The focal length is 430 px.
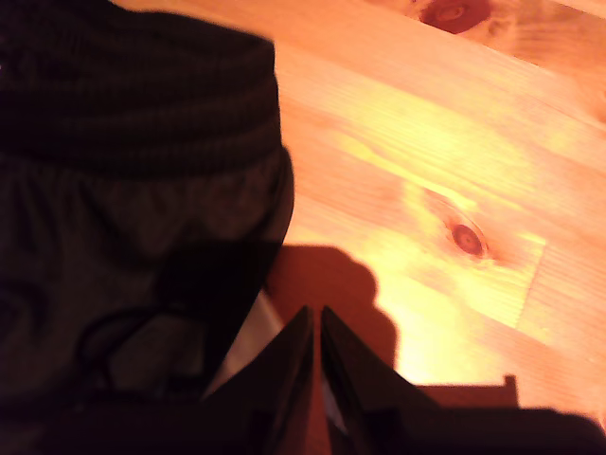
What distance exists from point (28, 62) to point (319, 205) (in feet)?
0.61

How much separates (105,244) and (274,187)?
0.09 m

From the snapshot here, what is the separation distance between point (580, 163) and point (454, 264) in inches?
3.61

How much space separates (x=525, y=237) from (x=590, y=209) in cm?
3.8

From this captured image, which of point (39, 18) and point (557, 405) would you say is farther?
point (39, 18)

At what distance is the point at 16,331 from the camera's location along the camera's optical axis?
0.21 m

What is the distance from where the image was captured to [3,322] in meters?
0.21

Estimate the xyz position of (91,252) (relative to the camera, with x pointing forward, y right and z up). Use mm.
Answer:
(224, -112, -13)

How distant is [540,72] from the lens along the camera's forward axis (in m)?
0.25

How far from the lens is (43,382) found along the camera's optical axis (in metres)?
0.20

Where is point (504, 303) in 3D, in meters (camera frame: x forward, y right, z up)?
(0.211, 0.095, -0.037)

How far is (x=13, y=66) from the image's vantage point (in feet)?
0.81

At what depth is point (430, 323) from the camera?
20.9 centimetres

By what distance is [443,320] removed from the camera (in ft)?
0.69

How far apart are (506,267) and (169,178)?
18.1 cm

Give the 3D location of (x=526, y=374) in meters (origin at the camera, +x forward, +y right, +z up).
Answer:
(0.201, 0.101, -0.068)

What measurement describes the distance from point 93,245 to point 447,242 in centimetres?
18.3

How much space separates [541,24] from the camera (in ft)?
0.86

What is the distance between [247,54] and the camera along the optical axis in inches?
9.68

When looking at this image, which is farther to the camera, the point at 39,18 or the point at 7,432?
the point at 39,18
